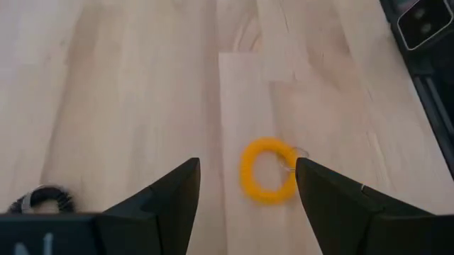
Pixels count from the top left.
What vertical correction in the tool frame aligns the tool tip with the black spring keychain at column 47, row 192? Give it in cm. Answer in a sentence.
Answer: In the gripper's frame, the black spring keychain at column 47, row 192 sits relative to its pointing line, up or down, at 4.5 cm down.
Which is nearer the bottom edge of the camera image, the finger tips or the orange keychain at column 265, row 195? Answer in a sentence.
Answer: The orange keychain at column 265, row 195 is nearer the bottom of the camera image than the finger tips.
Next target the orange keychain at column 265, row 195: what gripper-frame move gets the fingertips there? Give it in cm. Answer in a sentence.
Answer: For the jaws to reach the orange keychain at column 265, row 195, they need to travel 1.8 cm right, 5.5 cm down and 5.5 cm forward.
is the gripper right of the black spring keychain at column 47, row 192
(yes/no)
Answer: yes
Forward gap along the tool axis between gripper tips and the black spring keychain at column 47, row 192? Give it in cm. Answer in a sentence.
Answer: In the pointing direction, the distance still to close between the jaws and the black spring keychain at column 47, row 192 is 4.4 cm.
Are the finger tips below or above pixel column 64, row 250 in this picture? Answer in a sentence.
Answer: The finger tips appear above pixel column 64, row 250 in the picture.
